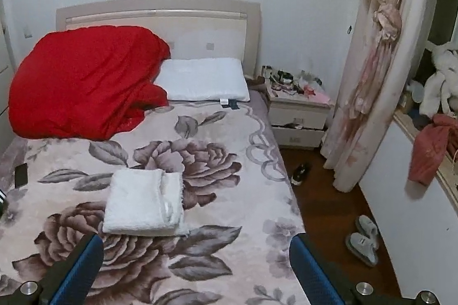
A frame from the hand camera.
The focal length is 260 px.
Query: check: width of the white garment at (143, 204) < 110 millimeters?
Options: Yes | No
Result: No
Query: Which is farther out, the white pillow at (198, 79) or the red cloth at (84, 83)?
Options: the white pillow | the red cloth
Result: the white pillow
